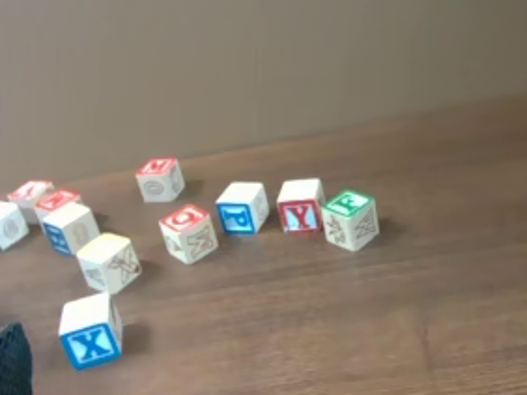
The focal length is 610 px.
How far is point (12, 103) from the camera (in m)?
0.599
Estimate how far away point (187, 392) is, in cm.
34.3
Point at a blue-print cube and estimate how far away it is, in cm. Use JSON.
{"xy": [90, 322], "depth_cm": 36.5}
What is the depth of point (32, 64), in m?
0.584
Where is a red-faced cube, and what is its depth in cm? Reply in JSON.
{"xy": [301, 195], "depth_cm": 46.3}
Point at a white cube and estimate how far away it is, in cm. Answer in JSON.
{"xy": [189, 234], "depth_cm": 45.2}
